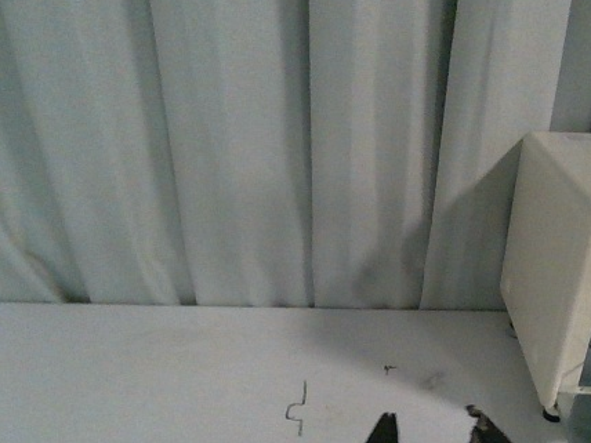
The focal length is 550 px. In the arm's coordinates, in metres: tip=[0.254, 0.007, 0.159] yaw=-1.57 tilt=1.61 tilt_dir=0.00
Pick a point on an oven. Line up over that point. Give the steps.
Oven: at (554, 268)
Spot straight below the gripper: below the image
Error right in the image ≈ 0.133 m
Error up in the image ≈ 0.299 m
Image right, in the arm's axes = (cos(yaw), sin(yaw)) = (cos(-1.57), sin(-1.57)) = (0.001, -1.000)
Image up, in the arm's axes = (-sin(yaw), cos(yaw)) = (1.000, 0.001)
Move = error right × image right + error up × image up = 0.133 × (0.001, -1.000) + 0.299 × (1.000, 0.001) = (0.299, -0.133) m
Target = tip + move = (0.254, 0.007) + (0.299, -0.133) = (0.553, -0.126) m
Length of the move = √(0.299² + (-0.133)²) = 0.327 m
Lined up before the move (within 0.02 m)? 0.327 ≥ 0.02, so no
